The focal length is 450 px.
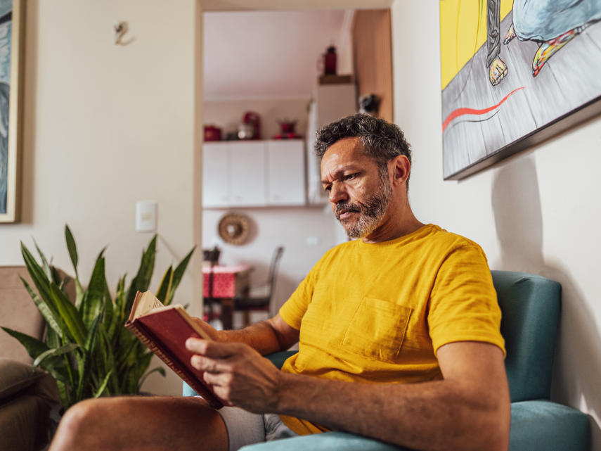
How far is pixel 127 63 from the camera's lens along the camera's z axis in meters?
2.26

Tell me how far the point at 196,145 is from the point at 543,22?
1.71 metres

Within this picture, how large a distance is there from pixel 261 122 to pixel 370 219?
5323mm

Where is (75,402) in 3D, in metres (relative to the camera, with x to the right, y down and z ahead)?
(-0.89, 0.70, 1.73)

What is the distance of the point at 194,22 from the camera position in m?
2.29

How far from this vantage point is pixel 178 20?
2288 mm

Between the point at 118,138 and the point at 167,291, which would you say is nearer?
the point at 167,291

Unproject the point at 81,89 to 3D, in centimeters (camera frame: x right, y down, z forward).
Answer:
(-112, -69, 224)

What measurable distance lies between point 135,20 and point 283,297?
4.26 m

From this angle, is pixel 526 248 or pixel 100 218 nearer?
pixel 526 248

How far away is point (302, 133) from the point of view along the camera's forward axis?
6235mm

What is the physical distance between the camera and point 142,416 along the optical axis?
0.93 metres

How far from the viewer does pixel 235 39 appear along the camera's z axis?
4466 mm

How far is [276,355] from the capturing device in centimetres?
132

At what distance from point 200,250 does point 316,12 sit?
2722 millimetres

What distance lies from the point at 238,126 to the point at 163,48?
13.0 ft

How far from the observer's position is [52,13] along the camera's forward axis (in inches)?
89.1

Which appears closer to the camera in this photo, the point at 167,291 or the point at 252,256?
the point at 167,291

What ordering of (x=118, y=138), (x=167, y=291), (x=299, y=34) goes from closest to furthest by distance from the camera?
(x=167, y=291) → (x=118, y=138) → (x=299, y=34)

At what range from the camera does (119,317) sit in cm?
181

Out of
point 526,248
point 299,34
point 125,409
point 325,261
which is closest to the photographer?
point 125,409

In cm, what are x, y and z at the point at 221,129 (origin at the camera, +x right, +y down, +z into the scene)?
(-110, -135, 620)

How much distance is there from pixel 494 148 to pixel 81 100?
199 centimetres
